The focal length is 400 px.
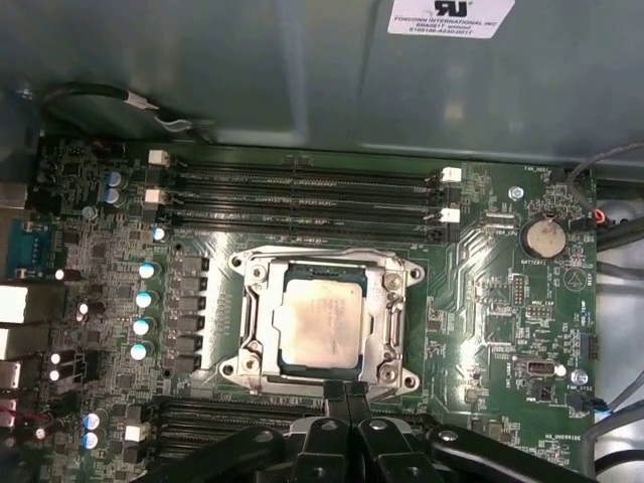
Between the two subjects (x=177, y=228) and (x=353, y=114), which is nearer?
(x=353, y=114)

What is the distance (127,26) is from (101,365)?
165 millimetres

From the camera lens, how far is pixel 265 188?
0.212 m

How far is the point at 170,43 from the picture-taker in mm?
132

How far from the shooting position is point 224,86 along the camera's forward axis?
0.160 meters

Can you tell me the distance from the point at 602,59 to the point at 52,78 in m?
0.196

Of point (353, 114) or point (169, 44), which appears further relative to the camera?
point (353, 114)

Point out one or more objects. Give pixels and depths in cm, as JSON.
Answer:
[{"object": "round coin battery", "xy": [543, 238], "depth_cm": 20.5}, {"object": "cpu cover", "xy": [392, 320], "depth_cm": 20.1}]

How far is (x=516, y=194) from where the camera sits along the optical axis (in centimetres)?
21.1

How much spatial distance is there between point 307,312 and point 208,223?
7.0cm

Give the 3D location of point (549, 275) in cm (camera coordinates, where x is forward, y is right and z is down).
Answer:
(20.9, 12.2, 1.5)

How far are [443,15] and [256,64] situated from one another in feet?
0.217

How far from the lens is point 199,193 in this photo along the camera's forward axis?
212 mm

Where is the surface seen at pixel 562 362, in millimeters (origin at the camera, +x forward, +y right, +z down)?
(205, 126, 61)

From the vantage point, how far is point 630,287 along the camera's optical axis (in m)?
0.223

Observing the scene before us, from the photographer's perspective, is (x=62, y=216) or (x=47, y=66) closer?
(x=47, y=66)

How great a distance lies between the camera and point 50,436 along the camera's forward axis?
203 mm

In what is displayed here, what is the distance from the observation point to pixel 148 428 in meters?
0.191
